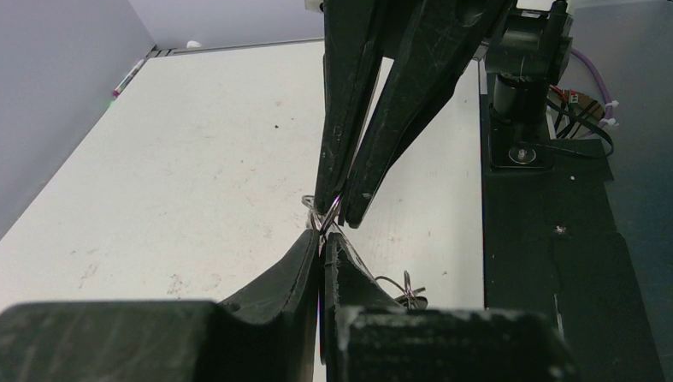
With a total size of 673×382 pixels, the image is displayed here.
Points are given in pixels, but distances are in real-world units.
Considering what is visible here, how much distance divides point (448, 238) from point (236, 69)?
1.764 ft

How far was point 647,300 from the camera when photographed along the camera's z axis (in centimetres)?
32.8

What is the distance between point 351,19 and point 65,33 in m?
0.820

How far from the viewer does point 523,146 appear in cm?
45.6

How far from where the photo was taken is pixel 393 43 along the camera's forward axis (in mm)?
120

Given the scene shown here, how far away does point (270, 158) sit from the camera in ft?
1.805

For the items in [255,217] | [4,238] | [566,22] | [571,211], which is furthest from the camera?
[4,238]

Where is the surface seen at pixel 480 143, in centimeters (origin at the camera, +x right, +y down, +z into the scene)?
(18.9, -6.2, 48.6)

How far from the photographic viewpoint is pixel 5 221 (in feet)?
1.978

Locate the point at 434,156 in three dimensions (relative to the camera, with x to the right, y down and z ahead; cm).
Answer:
(12.9, -4.5, 48.6)

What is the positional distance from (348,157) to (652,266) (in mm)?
376

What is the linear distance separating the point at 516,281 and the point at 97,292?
0.496 m

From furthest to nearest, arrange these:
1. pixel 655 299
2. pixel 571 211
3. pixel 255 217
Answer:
pixel 255 217, pixel 571 211, pixel 655 299

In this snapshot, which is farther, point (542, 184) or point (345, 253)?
point (542, 184)

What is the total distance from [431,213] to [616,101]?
277mm

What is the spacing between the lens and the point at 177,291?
0.442 m

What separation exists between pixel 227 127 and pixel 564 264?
0.516 m

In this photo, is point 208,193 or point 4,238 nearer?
point 208,193

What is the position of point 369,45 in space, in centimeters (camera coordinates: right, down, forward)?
(1.0, -4.4, 11.2)

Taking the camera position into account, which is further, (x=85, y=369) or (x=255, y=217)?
(x=255, y=217)

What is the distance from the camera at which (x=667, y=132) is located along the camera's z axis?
17.05 inches

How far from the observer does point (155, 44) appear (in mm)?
905

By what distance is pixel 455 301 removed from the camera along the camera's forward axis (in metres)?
0.365
